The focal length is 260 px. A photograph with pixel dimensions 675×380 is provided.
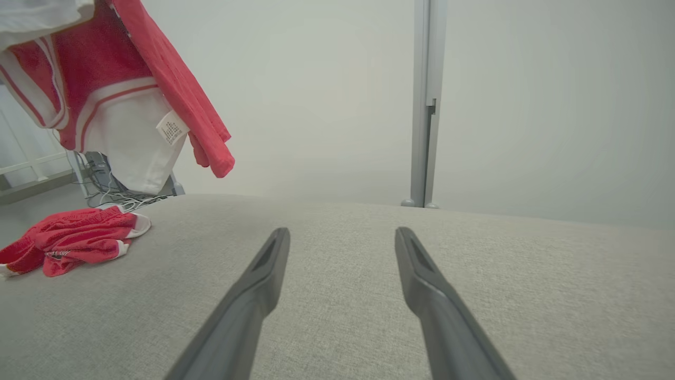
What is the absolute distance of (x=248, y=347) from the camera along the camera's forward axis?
2.61 inches

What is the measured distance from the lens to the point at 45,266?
34.0 cm

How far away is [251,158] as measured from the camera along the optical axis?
34.50 inches

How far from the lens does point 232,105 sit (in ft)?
2.656

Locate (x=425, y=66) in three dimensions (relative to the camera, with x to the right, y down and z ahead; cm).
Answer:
(19.7, -32.6, 57.9)

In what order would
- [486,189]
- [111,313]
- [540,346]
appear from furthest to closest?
1. [486,189]
2. [111,313]
3. [540,346]

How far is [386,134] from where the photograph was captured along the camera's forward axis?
2.217 feet

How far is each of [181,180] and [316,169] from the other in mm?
642

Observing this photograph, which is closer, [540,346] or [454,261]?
[540,346]

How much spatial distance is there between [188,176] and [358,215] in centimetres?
91.1

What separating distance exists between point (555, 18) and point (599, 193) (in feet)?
1.168

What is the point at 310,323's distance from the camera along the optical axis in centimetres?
21.9

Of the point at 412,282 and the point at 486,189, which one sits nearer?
the point at 412,282

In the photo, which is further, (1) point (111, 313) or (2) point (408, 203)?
(2) point (408, 203)

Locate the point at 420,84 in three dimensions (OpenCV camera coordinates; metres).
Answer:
(0.191, -0.295, 0.598)

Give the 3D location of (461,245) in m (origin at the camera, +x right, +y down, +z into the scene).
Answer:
(0.143, 0.040, 0.299)

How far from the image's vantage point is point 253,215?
1.416 feet

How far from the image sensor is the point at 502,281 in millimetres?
242

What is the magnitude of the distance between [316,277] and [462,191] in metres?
0.520

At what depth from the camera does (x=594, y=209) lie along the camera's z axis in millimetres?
539

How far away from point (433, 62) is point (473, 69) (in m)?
0.085

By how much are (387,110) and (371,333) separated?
57.3cm

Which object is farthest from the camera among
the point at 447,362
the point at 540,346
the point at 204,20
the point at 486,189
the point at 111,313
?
the point at 204,20
